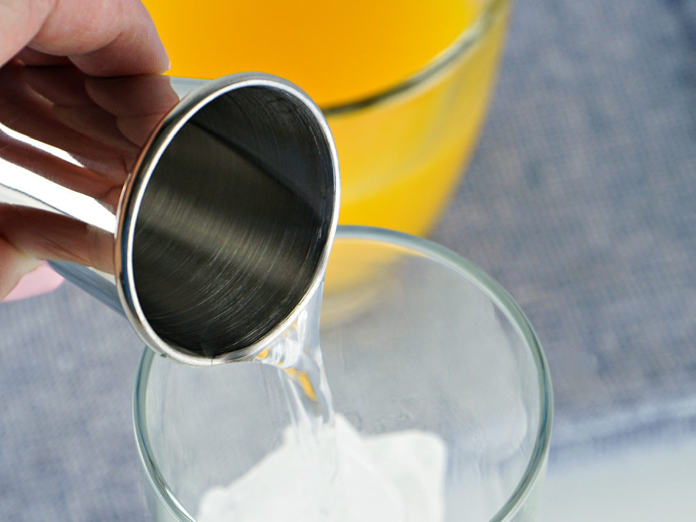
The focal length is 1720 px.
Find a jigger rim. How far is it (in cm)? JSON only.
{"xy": [141, 189], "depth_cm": 25.5}
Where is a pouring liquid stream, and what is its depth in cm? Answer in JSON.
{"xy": [310, 409], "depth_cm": 32.1}
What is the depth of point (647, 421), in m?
0.42
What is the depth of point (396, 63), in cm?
39.6
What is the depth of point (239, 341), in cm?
28.6
